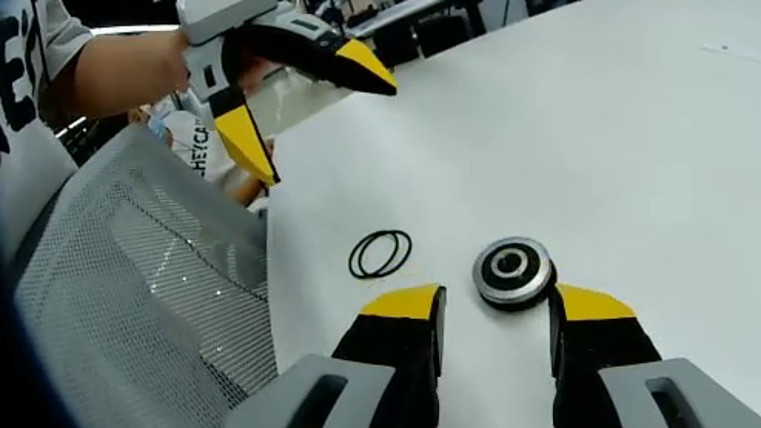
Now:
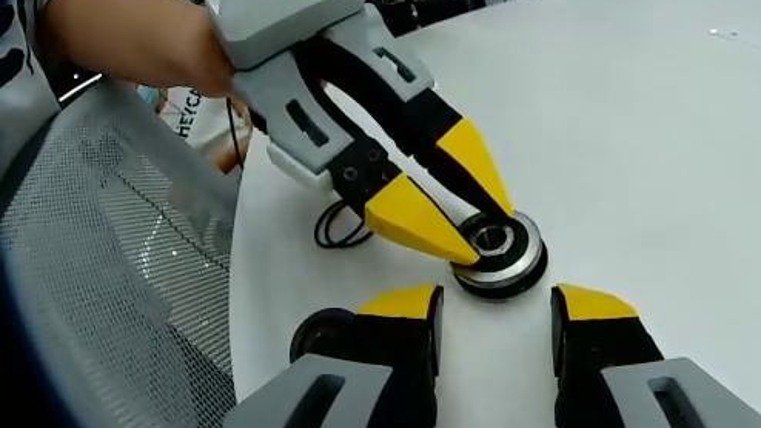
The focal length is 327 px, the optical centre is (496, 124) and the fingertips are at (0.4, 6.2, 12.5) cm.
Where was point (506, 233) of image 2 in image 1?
[520, 257]
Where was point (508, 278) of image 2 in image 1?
[521, 296]
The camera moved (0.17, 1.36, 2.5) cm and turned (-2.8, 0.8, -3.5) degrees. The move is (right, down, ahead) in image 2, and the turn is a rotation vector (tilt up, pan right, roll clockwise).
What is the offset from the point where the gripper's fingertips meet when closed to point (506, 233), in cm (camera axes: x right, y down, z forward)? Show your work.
Match in image 1: (520, 257)
Lens distortion: small
With the camera's turn undone = (520, 257) rotated by (2.8, -0.8, 3.5) degrees = (507, 240)
Shift in y = 240 - 233 = 7 px, too small to triangulate
Depth by eye ≈ 13.4 cm
Right of the camera = (x - centre x) · depth / focal length = (506 - 496) · 13.4 / 327 = 0.4 cm
Down from the camera = (y - centre y) · depth / focal length = (233 - 124) · 13.4 / 327 = 4.5 cm
Offset = (right, down, depth) - fingertips = (0.4, 4.5, 13.4) - (0.4, 6.2, 12.5) = (0.0, -1.7, 0.9) cm
Would the fingertips close on that exact spot? maybe
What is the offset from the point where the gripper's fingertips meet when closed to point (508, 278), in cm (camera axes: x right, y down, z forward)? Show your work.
Match in image 1: (521, 296)
Lens distortion: too large to triangulate
Depth by eye ≈ 11.9 cm
Right of the camera ≈ 0.5 cm
Down from the camera ≈ 6.1 cm
Offset = (right, down, depth) - fingertips = (0.5, 6.1, 11.9) - (0.4, 6.2, 12.5) = (0.1, -0.1, -0.6) cm
Would the fingertips close on that exact spot? yes
